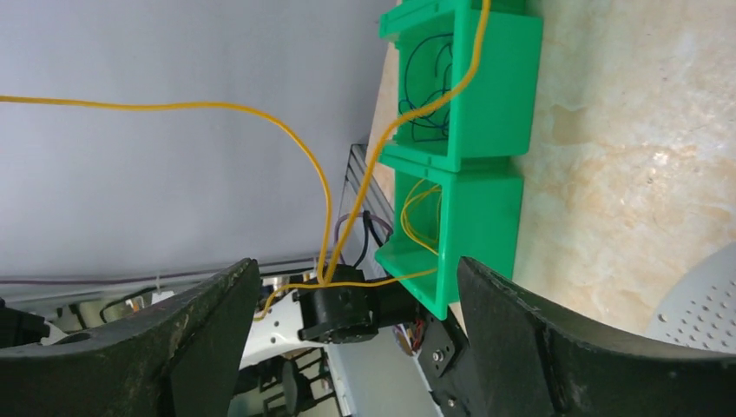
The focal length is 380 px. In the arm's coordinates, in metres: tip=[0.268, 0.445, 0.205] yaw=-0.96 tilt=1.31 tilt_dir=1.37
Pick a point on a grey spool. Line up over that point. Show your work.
Grey spool: pixel (693, 319)
Going straight down, the gripper lands at: (656, 236)
Error right in the picture ~ 0.053 m
Error up in the picture ~ -0.021 m
Picture right, in the arm's axes = (cos(yaw), sin(yaw)) = (cos(-0.96), sin(-0.96)) = (0.574, -0.819)
Picture up, in the arm's axes = (-sin(yaw), cos(yaw)) = (0.819, 0.574)
Move = error right * picture right + error up * picture up = 0.053 * (0.574, -0.819) + (-0.021) * (0.819, 0.574) = (0.013, -0.055) m
Goal = tip + move = (0.268, 0.445) + (0.013, -0.055) = (0.281, 0.390) m
Distance to move = sqrt(0.013**2 + (-0.055)**2) = 0.057 m
Already lined up (within 0.02 m)? 0.057 >= 0.02, so no
